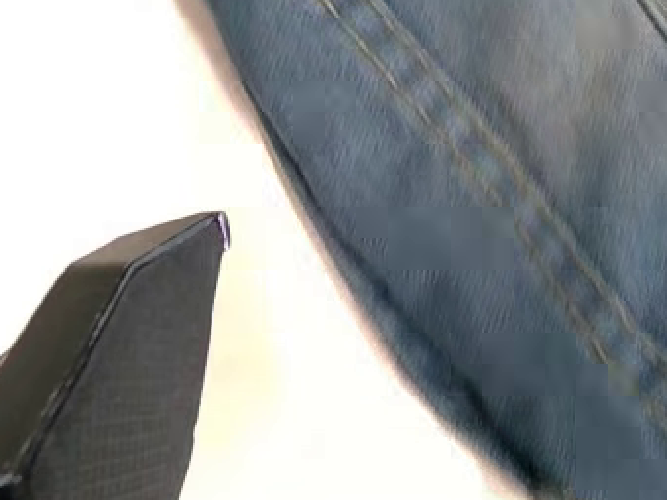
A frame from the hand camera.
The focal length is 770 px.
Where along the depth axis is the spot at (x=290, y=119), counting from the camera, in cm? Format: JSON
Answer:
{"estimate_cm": 13.5}
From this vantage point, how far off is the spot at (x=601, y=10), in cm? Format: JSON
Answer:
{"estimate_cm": 12.6}
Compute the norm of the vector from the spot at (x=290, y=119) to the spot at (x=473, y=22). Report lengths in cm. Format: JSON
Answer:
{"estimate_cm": 3.6}
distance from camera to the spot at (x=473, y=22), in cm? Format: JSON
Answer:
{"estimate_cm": 12.8}
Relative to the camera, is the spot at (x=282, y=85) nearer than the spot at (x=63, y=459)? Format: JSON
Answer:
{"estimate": false}
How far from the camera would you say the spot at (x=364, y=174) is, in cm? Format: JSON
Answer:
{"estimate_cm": 13.3}
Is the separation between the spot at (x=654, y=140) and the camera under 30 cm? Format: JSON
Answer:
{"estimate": true}
